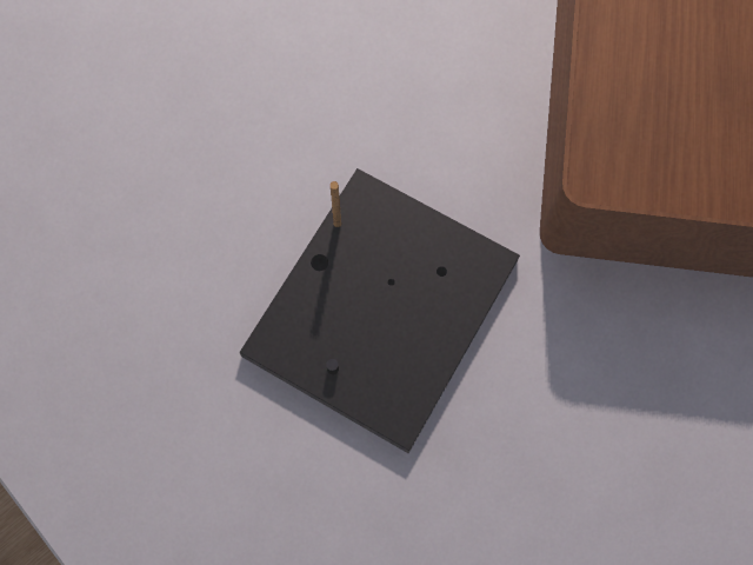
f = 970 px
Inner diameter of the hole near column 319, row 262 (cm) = 1.1
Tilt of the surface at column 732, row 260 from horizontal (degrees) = 90
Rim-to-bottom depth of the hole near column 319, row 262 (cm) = 0.8
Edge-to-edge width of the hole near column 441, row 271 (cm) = 0.7
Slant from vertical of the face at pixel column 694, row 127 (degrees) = 90
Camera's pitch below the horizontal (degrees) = 72
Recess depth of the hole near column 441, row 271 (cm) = 0.7
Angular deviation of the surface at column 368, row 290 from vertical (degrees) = 90
